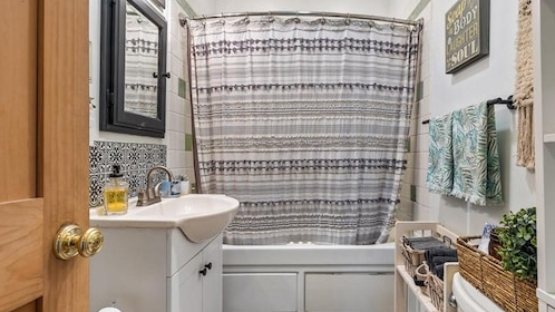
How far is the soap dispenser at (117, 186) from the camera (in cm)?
129.3
